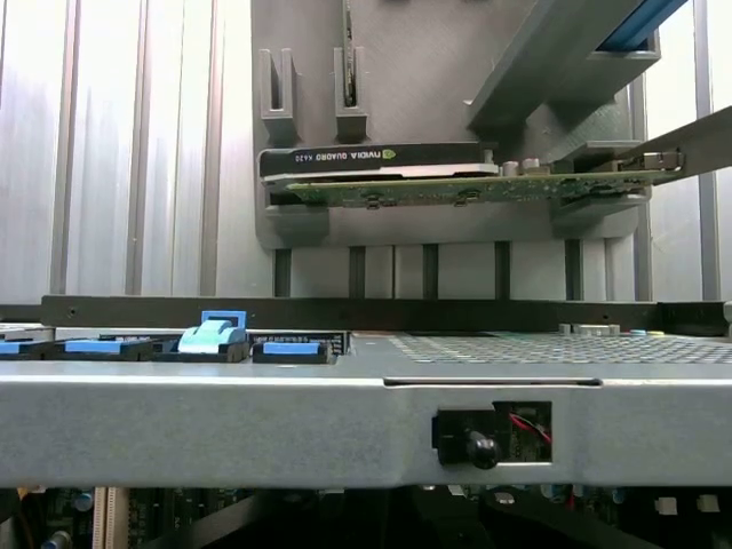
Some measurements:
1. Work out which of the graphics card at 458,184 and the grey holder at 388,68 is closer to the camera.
The graphics card
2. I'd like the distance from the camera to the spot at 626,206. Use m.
0.213 m
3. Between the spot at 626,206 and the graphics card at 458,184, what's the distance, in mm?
100 mm
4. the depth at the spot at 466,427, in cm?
7.3 cm
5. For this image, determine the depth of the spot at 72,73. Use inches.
9.4 in
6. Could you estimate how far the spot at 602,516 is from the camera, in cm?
22.1 cm
